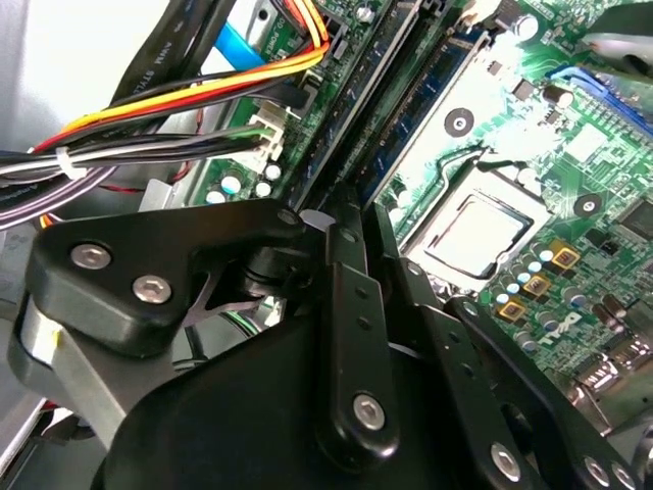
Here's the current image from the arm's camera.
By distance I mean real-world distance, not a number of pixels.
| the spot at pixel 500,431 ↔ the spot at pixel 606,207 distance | 152 millimeters |
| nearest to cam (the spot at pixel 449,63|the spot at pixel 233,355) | the spot at pixel 233,355 |
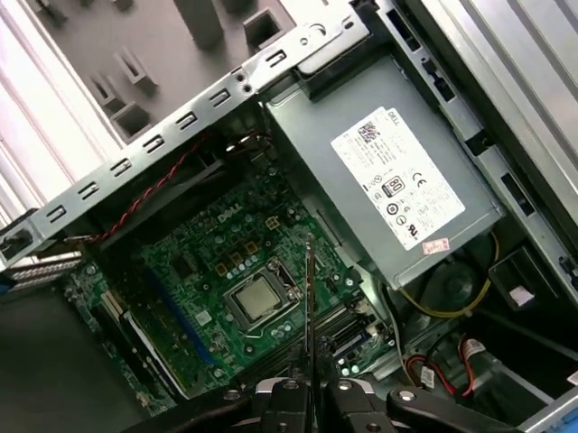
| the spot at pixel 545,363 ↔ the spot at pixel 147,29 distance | 448 millimeters |
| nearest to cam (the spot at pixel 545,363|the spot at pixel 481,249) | the spot at pixel 545,363 |
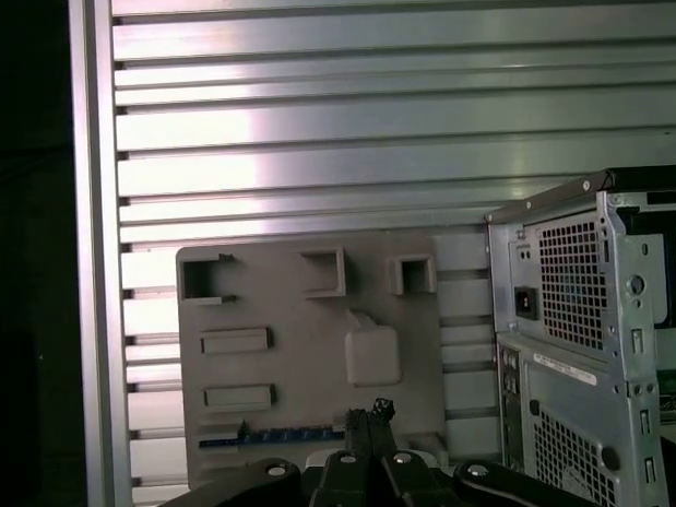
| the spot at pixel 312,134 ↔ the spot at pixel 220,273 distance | 143 millimeters |
